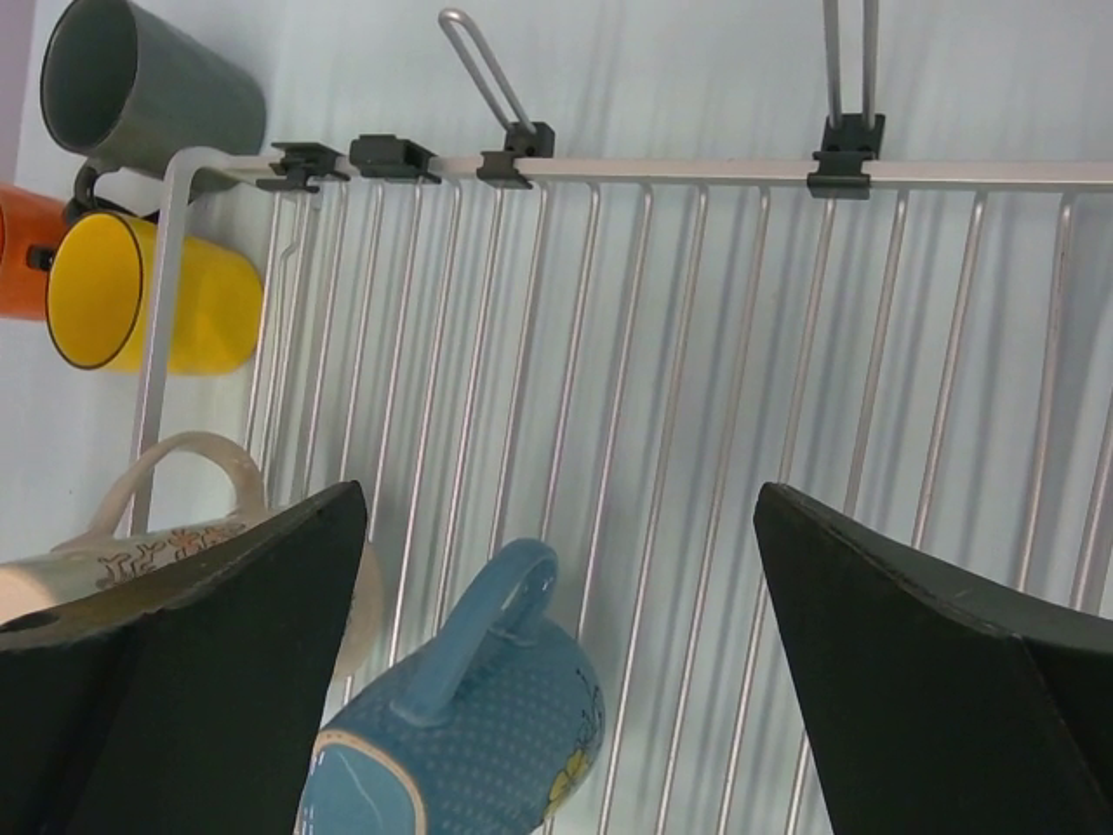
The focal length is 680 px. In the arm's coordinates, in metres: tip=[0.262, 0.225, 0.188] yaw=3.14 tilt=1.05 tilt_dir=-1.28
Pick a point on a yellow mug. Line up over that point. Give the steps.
Yellow mug: pixel (101, 270)
Going straight down, the gripper lands at: (738, 488)
Offset right in the image ~ -0.333 m
Offset up in the image ~ 0.124 m
Image right, in the arm's axes = (cos(yaw), sin(yaw)) = (cos(3.14), sin(3.14)) = (-1.000, 0.002)
Image up, in the arm's axes = (-sin(yaw), cos(yaw)) = (-0.002, -1.000)
Move = offset right * image right + offset up * image up = -0.333 * (-1.000, 0.002) + 0.124 * (-0.002, -1.000) = (0.333, -0.125) m
Goal = tip + move = (0.262, 0.225) + (0.333, -0.125) = (0.595, 0.100) m
Distance to move = sqrt(0.333**2 + (-0.125)**2) = 0.356 m
Lined up before moving (within 0.02 m)? 0.356 >= 0.02, so no
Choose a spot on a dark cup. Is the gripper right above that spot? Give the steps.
Dark cup: pixel (133, 94)
Going straight down, the gripper lands at: (738, 488)
Offset right in the image ~ -0.284 m
Offset up in the image ~ 0.208 m
Image right, in the arm's axes = (cos(yaw), sin(yaw)) = (cos(3.14), sin(3.14)) = (-1.000, 0.002)
Image up, in the arm's axes = (-sin(yaw), cos(yaw)) = (-0.002, -1.000)
Move = offset right * image right + offset up * image up = -0.284 * (-1.000, 0.002) + 0.208 * (-0.002, -1.000) = (0.284, -0.209) m
Goal = tip + move = (0.262, 0.225) + (0.284, -0.209) = (0.546, 0.016) m
Distance to move = sqrt(0.284**2 + (-0.209)**2) = 0.353 m
Lined up (within 0.02 m)? 0.353 >= 0.02, so no
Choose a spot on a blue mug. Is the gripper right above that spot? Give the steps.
Blue mug: pixel (477, 734)
Going straight down, the gripper lands at: (738, 488)
Offset right in the image ~ -0.058 m
Offset up in the image ~ -0.077 m
Image right, in the arm's axes = (cos(yaw), sin(yaw)) = (cos(3.14), sin(3.14)) = (-1.000, 0.002)
Image up, in the arm's axes = (-sin(yaw), cos(yaw)) = (-0.002, -1.000)
Move = offset right * image right + offset up * image up = -0.058 * (-1.000, 0.002) + (-0.077) * (-0.002, -1.000) = (0.058, 0.077) m
Goal = tip + move = (0.262, 0.225) + (0.058, 0.077) = (0.320, 0.302) m
Distance to move = sqrt(0.058**2 + 0.077**2) = 0.096 m
Lined up (within 0.02 m)? 0.096 >= 0.02, so no
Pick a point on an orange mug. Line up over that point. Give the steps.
Orange mug: pixel (32, 225)
Going straight down, the gripper lands at: (738, 488)
Offset right in the image ~ -0.410 m
Offset up in the image ~ 0.165 m
Image right, in the arm's axes = (cos(yaw), sin(yaw)) = (cos(3.14), sin(3.14)) = (-1.000, 0.002)
Image up, in the arm's axes = (-sin(yaw), cos(yaw)) = (-0.002, -1.000)
Move = offset right * image right + offset up * image up = -0.410 * (-1.000, 0.002) + 0.165 * (-0.002, -1.000) = (0.410, -0.166) m
Goal = tip + move = (0.262, 0.225) + (0.410, -0.166) = (0.672, 0.059) m
Distance to move = sqrt(0.410**2 + (-0.166)**2) = 0.442 m
Lined up before moving (within 0.02 m)? 0.442 >= 0.02, so no
